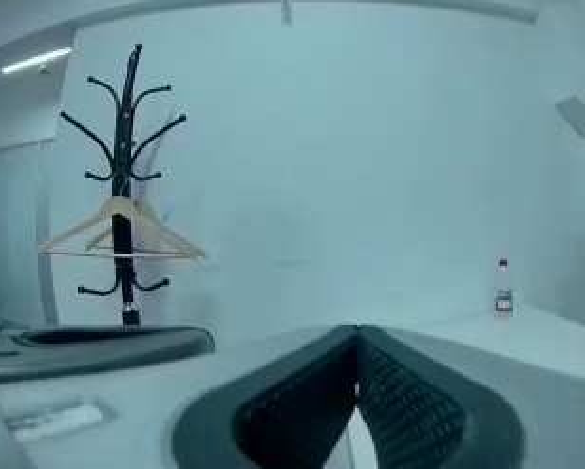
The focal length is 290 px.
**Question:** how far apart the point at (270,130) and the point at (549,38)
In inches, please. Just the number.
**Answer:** 56.7

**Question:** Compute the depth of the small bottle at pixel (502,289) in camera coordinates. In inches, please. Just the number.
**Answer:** 34.5

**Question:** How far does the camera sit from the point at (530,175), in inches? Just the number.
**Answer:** 37.1

